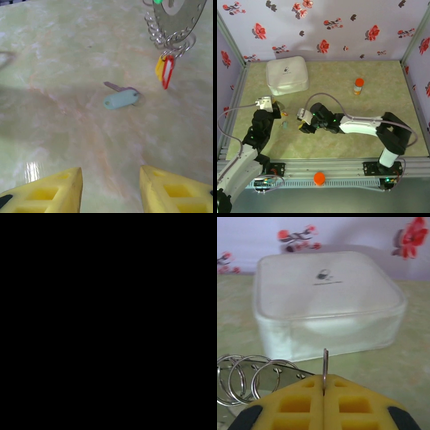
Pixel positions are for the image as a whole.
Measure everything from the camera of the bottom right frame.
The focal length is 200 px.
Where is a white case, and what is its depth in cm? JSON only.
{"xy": [327, 297], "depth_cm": 32.9}
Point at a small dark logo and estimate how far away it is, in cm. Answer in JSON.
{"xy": [322, 274], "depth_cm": 38.9}
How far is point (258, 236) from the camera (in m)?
0.528
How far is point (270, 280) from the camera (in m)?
0.359
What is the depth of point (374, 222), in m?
0.509
